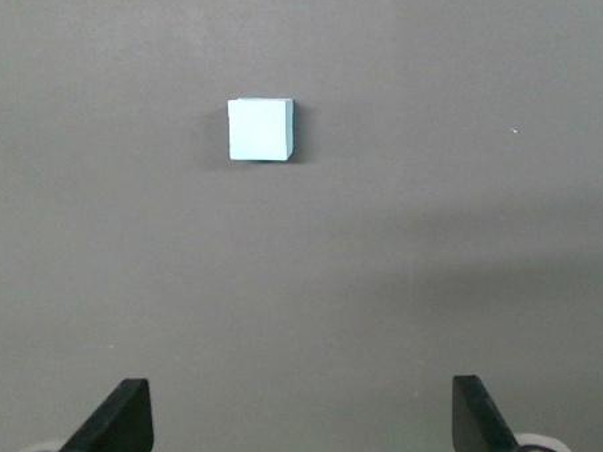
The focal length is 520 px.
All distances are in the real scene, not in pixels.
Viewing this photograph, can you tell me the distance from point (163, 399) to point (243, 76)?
416 millimetres

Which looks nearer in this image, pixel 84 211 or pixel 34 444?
pixel 84 211

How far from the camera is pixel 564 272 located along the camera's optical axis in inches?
23.31

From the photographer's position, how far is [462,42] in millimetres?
537

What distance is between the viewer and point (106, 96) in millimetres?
584

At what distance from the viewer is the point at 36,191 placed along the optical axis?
2.029ft

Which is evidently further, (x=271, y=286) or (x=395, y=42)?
(x=271, y=286)

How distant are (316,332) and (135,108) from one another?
33.5 centimetres

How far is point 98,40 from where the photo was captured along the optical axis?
0.569m

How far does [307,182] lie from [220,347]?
0.771 ft

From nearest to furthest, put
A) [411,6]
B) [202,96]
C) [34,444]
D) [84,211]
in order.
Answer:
[411,6] < [202,96] < [84,211] < [34,444]

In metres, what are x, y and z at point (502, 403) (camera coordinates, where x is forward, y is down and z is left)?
(0.642, 0.225, -0.255)

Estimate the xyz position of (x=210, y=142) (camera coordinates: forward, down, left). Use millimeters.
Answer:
(588, -95, 102)

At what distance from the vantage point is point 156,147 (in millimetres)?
594

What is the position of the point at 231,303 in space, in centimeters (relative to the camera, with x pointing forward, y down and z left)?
(63.5, 9.3, 8.4)

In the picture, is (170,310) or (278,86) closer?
(278,86)

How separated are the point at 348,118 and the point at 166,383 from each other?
15.85 inches

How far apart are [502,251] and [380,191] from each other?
16.0 centimetres

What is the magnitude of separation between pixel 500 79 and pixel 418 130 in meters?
0.104

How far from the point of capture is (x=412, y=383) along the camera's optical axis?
2.112 feet

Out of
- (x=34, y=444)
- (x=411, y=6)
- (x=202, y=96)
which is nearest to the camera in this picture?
(x=411, y=6)

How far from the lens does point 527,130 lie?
21.84 inches

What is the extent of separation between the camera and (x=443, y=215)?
0.587 metres
